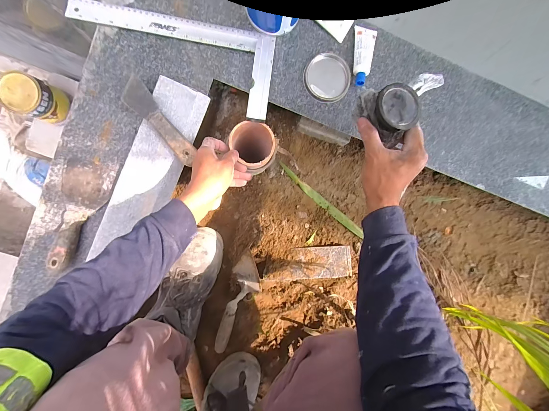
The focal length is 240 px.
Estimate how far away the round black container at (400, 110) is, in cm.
33.1
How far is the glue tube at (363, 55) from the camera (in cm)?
46.1
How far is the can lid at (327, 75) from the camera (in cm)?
45.8
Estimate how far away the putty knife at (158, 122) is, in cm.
41.4
